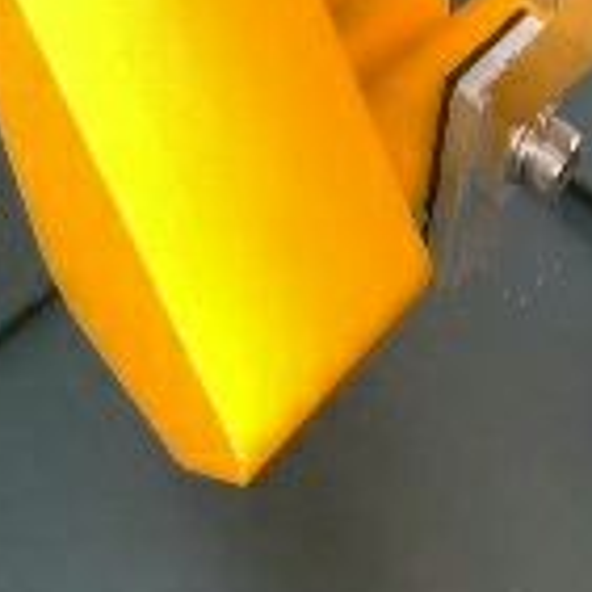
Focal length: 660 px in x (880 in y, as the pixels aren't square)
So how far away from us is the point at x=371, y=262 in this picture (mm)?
104mm
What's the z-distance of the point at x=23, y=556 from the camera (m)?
0.221m
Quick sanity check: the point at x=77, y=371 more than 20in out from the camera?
No
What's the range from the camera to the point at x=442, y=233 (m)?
0.125m
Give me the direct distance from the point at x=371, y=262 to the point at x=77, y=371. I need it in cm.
17.8cm
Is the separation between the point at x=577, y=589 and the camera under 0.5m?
Yes
